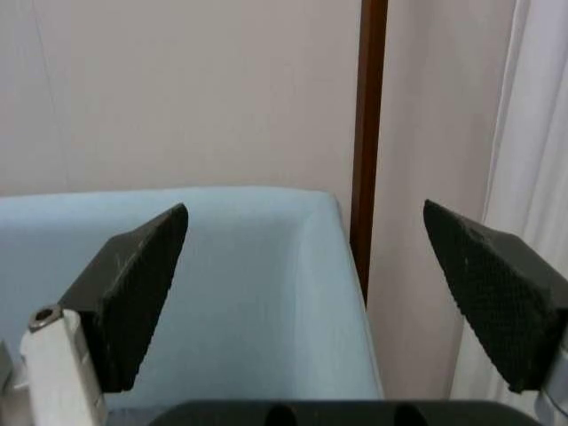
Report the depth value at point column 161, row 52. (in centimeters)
Close to 66.3 cm.
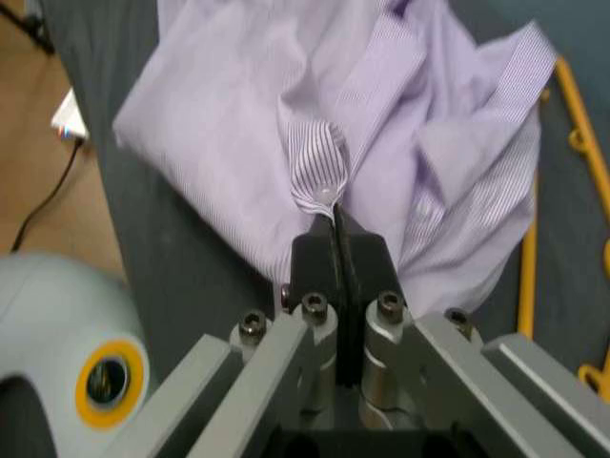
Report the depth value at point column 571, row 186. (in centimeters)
Close to 35.0 cm.
